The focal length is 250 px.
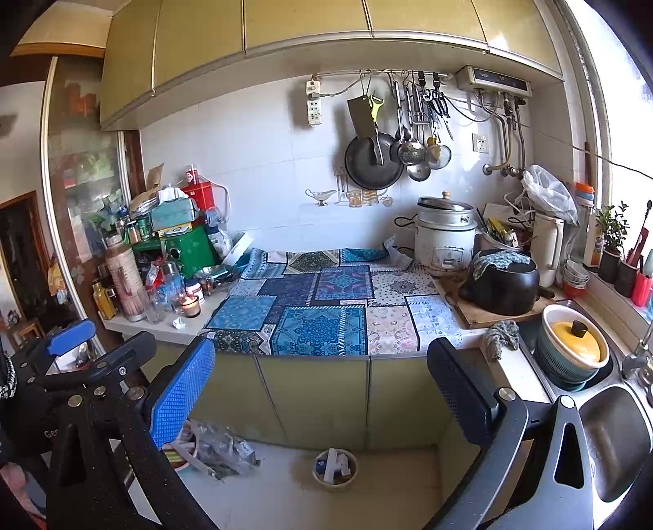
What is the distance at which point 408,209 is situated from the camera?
1.004 metres

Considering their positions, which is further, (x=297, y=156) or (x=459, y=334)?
(x=297, y=156)

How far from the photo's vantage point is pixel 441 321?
0.635m

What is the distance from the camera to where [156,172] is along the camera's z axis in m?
0.996

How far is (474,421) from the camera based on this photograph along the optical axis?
0.066 meters

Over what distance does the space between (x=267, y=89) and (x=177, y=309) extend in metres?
0.956

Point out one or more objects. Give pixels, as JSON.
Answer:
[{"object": "yellow-lidded pot", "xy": [574, 347]}, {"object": "sink", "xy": [612, 432]}]

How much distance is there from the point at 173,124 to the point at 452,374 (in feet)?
4.556

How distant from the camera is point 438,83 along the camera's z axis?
2.286 feet

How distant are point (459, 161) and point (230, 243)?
40.92 inches

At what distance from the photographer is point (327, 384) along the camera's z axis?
2.334 feet

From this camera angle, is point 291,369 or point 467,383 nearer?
point 467,383

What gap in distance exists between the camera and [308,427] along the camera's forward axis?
849 millimetres

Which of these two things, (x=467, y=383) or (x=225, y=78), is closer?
(x=467, y=383)

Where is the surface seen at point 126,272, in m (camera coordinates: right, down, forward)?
(-0.685, 0.012, 0.702)

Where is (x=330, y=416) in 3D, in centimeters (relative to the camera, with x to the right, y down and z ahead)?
(3.8, 52.9, 79.4)

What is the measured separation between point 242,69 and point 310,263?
2.805ft

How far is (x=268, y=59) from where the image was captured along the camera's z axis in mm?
602
